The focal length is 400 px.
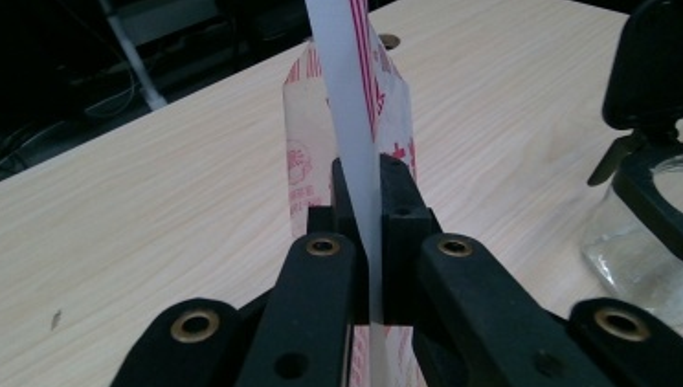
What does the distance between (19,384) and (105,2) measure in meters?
1.435

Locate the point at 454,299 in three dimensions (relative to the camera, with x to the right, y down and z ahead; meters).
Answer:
(0.017, 0.016, 0.062)

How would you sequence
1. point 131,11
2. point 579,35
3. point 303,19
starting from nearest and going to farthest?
1. point 579,35
2. point 303,19
3. point 131,11

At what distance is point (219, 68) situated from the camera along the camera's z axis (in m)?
1.778

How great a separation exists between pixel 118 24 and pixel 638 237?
161.5 centimetres

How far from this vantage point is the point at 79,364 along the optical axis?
26.7cm

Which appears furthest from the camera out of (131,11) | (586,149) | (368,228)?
(131,11)

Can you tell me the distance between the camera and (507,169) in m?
0.344

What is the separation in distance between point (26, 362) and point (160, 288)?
0.312 ft

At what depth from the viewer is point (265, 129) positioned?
42.3cm

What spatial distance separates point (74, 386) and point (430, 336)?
11.05 inches

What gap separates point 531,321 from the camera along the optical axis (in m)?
0.056

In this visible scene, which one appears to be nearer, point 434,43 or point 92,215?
point 92,215

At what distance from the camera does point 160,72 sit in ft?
5.830

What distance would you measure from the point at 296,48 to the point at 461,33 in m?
0.221

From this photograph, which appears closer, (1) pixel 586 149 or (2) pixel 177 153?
(1) pixel 586 149

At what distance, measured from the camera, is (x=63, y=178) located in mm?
405

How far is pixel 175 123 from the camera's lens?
449 millimetres

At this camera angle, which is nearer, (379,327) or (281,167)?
(379,327)

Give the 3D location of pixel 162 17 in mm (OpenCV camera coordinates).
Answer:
(-662, -652, 1453)

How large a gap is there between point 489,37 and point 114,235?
47.8cm

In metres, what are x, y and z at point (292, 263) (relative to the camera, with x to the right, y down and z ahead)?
(-0.009, 0.012, 0.071)

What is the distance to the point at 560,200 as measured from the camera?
1.034 ft
